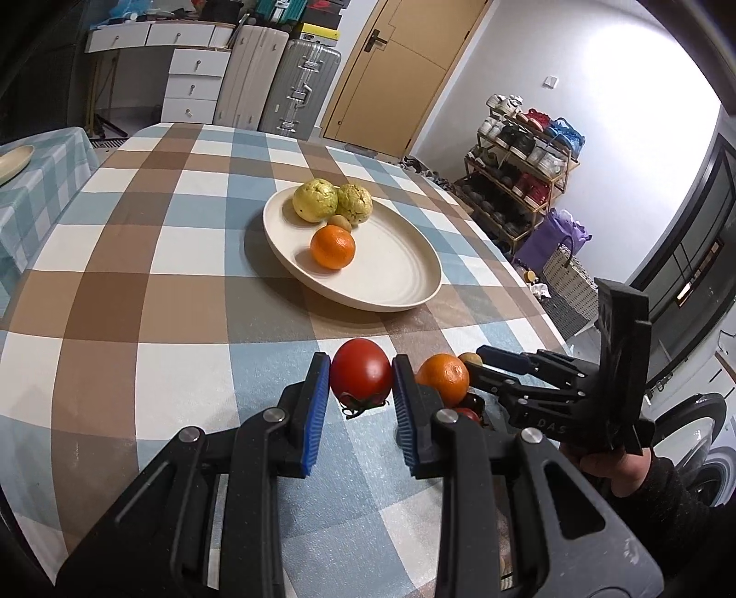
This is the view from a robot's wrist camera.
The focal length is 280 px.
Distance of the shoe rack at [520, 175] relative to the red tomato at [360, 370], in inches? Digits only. 73.3
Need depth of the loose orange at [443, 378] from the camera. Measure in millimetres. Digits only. 186
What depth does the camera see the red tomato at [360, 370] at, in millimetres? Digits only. 112
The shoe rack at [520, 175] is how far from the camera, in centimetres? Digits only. 148.6
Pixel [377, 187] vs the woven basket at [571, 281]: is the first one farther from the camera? no
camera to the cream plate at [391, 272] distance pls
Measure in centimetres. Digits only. 30.6
